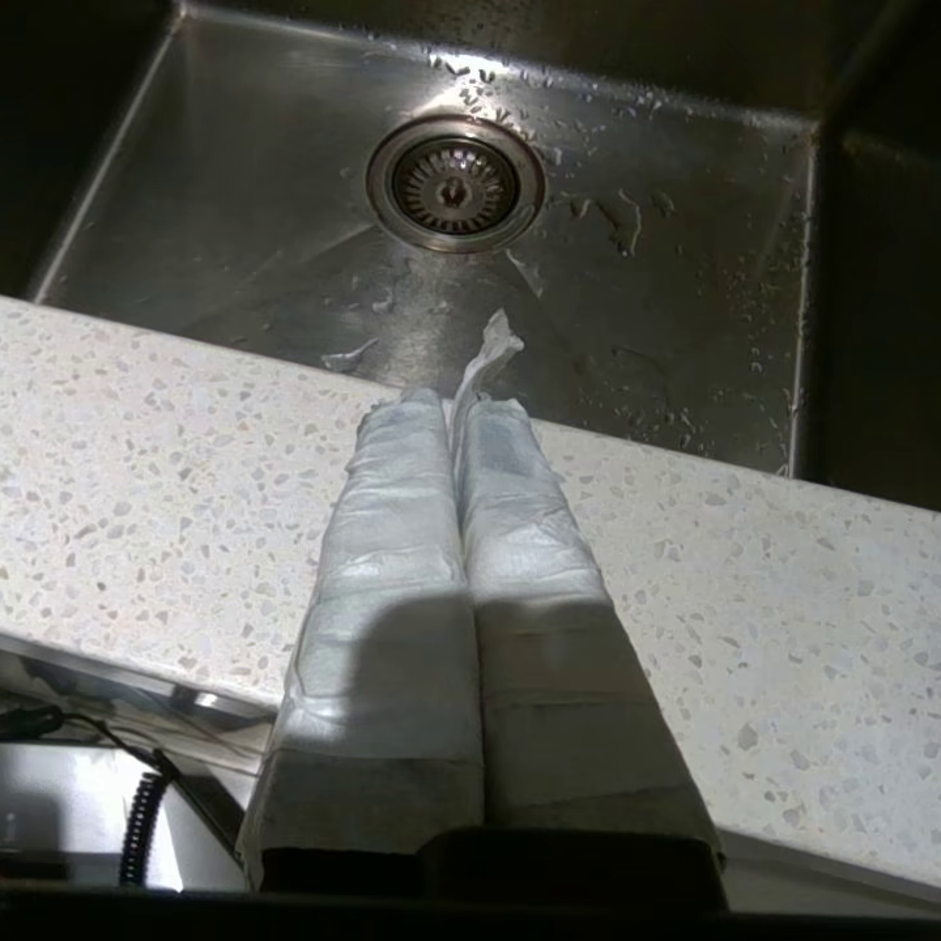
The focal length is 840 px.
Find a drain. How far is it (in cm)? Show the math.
Pixel: (456, 171)
Edges: (367, 184), (540, 184)
Apparent size = 540 - 367 = 173 px
Actual size ≈ 11.5 cm
Depth = focal length · actual size / apparent size = 840 · 11.5 / 173 = 55.8 cm
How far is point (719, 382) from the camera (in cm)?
49.5
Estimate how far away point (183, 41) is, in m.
0.608
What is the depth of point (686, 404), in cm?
49.1
